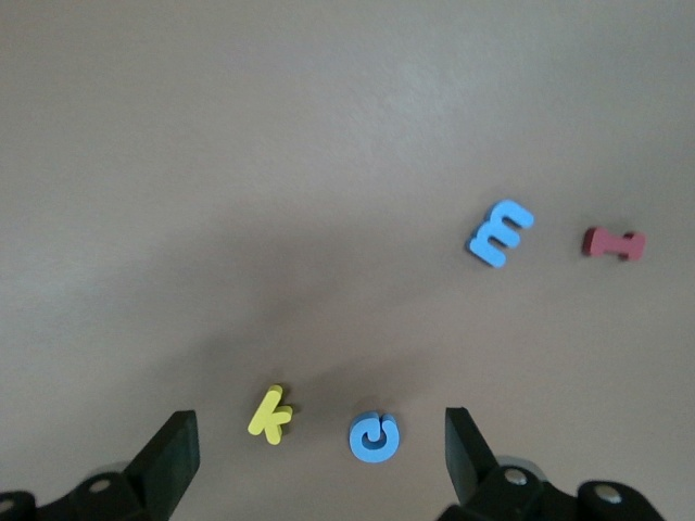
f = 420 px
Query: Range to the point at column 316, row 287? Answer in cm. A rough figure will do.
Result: 25 cm
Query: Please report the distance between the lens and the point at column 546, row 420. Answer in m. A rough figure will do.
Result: 0.27 m
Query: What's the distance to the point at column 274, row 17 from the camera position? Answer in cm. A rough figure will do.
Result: 22 cm
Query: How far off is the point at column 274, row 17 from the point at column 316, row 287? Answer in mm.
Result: 150 mm
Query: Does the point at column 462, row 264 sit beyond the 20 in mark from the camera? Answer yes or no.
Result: no
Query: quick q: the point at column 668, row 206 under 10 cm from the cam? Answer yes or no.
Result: no
